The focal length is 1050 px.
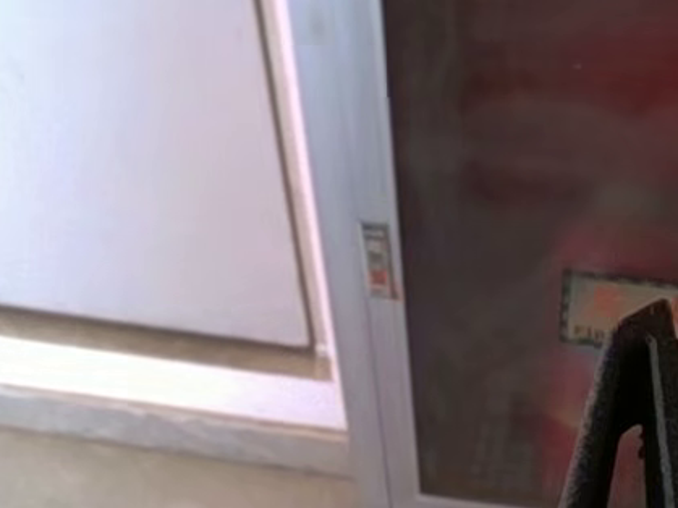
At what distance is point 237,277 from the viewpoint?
1.37m

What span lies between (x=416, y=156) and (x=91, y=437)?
2.872ft

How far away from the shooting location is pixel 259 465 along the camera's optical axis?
5.010ft

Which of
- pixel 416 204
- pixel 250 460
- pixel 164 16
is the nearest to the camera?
pixel 416 204

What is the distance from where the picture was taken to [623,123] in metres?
0.81

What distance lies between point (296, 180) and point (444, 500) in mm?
395

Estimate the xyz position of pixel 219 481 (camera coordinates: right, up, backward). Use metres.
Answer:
(-0.159, -0.315, -1.515)

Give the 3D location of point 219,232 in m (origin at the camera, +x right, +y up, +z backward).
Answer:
(-0.132, 0.023, -1.329)

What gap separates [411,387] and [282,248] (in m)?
0.31

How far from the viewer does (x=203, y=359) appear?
1.45m

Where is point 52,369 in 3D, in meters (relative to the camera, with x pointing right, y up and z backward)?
(-0.373, -0.161, -1.549)

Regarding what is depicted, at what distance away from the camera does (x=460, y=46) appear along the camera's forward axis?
2.688 feet

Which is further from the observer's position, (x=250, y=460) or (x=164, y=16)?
(x=250, y=460)

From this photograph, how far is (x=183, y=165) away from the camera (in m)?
1.28

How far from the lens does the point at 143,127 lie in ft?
4.14

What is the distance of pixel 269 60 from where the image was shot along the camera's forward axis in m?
1.16

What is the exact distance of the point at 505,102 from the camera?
83.8cm

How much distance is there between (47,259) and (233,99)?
39.3 cm

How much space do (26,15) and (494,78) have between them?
1.909 feet

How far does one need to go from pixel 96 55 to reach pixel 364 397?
0.45m

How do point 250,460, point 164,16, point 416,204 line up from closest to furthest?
point 416,204
point 164,16
point 250,460
